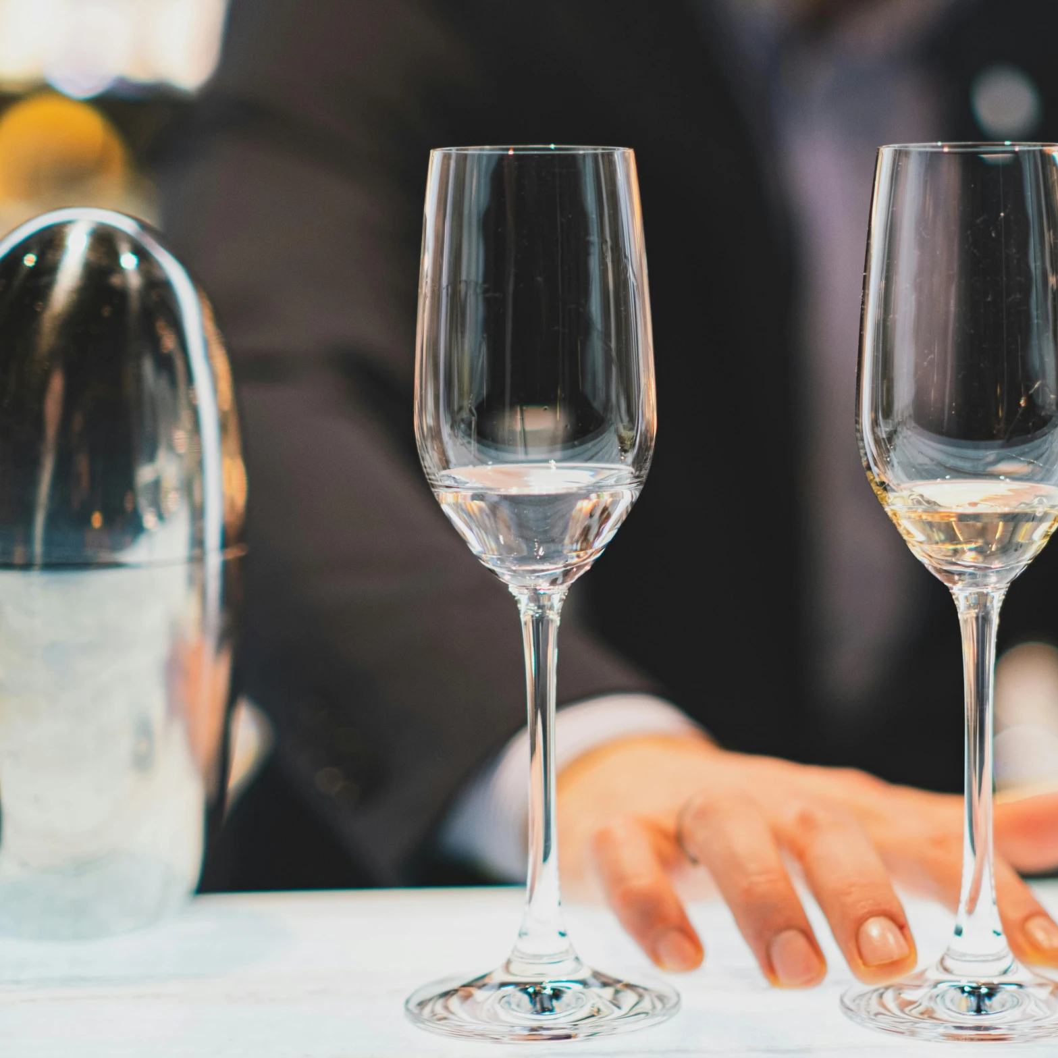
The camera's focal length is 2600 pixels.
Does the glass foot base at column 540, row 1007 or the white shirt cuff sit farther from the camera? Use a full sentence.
When the glass foot base at column 540, row 1007 and the white shirt cuff are compared by camera distance, the farther is the white shirt cuff.

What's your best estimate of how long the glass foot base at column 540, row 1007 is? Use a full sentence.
At full length, the glass foot base at column 540, row 1007 measures close to 2.5 in.

